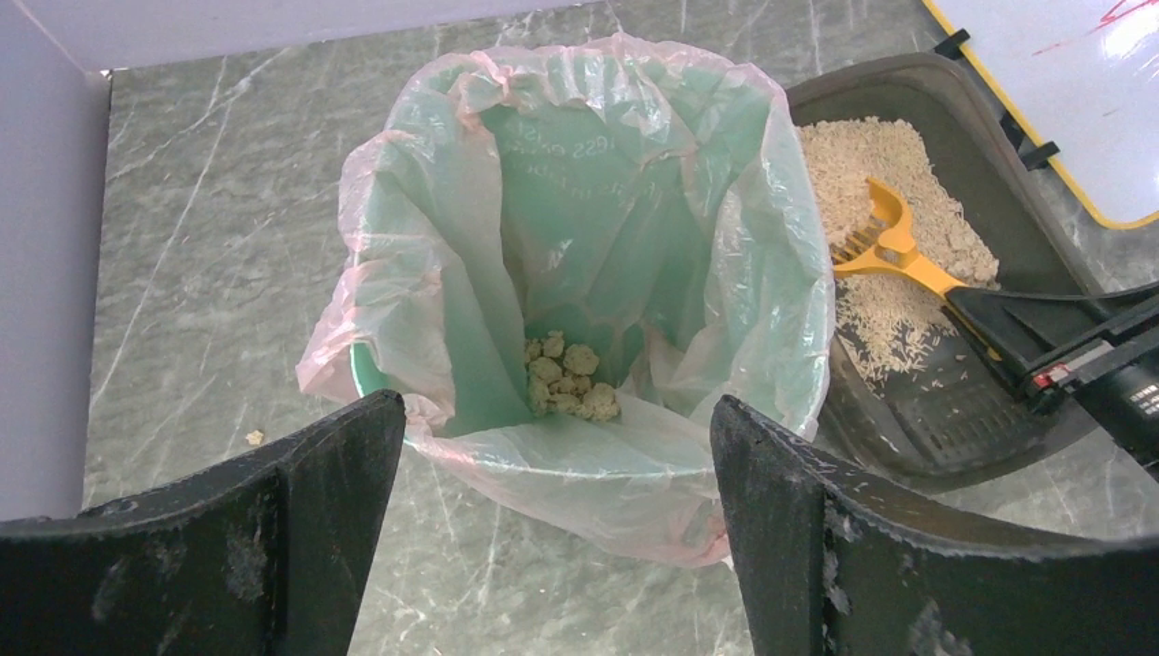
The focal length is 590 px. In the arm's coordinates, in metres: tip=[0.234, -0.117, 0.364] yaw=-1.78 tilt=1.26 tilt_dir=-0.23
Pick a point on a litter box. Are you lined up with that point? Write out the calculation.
Litter box: pixel (943, 433)
Spot straight below the gripper: (550, 460)
Error right in the image ≈ 0.293 m
Error up in the image ≈ 0.052 m
Image right, in the arm's axes = (cos(yaw), sin(yaw)) = (cos(-1.78), sin(-1.78)) = (-0.208, -0.978)
Image up, in the arm's axes = (-sin(yaw), cos(yaw)) = (0.978, -0.208)
Move = error right × image right + error up × image up = 0.293 × (-0.208, -0.978) + 0.052 × (0.978, -0.208) = (-0.010, -0.297) m
Target = tip + move = (0.234, -0.117) + (-0.010, -0.297) = (0.224, -0.414) m
Length of the move = √((-0.010)² + (-0.297)²) = 0.297 m
Lined up (within 0.02 m)? 0.297 ≥ 0.02, so no
